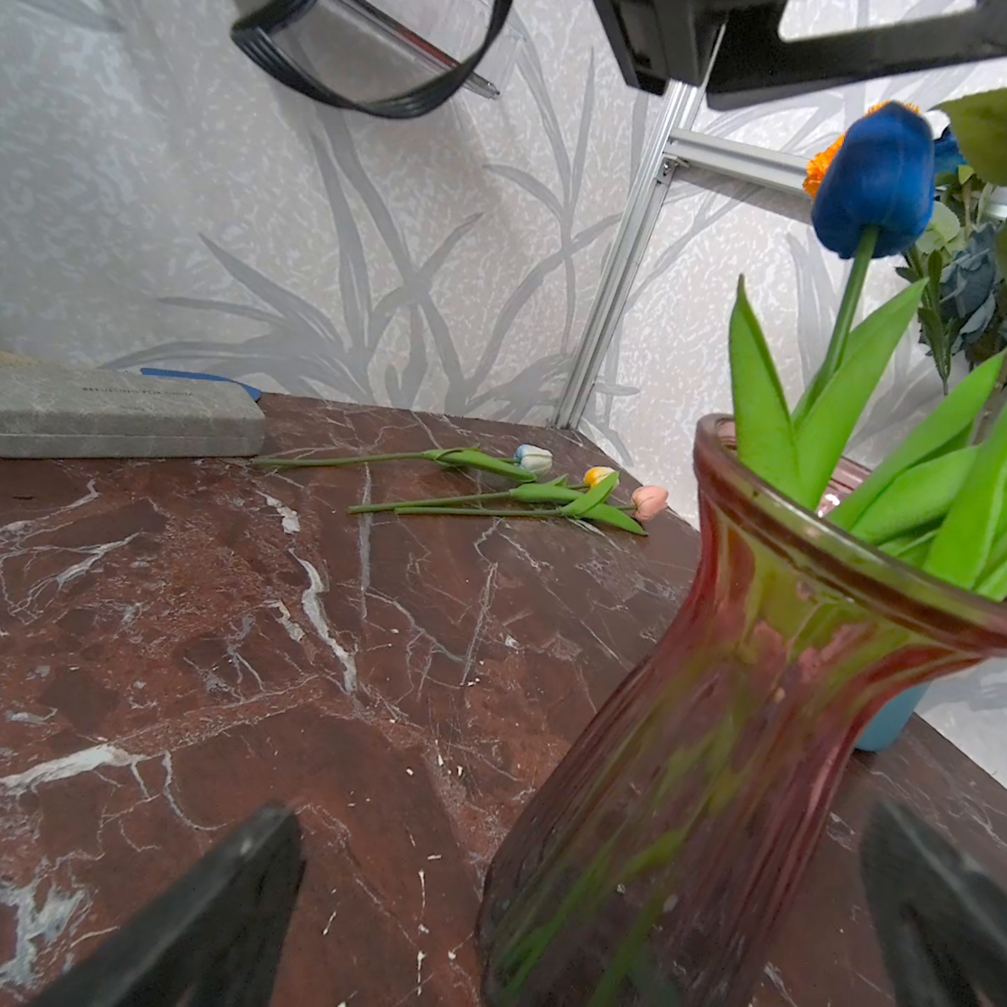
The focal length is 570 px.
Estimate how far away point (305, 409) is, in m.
0.582
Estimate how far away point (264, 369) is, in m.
0.651
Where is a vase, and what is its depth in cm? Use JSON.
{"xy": [655, 853], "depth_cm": 16.8}
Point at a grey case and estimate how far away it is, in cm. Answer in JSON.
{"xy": [50, 411], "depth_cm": 36.8}
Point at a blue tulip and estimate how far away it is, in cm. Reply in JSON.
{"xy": [876, 189], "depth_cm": 17.1}
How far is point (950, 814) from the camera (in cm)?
42.7
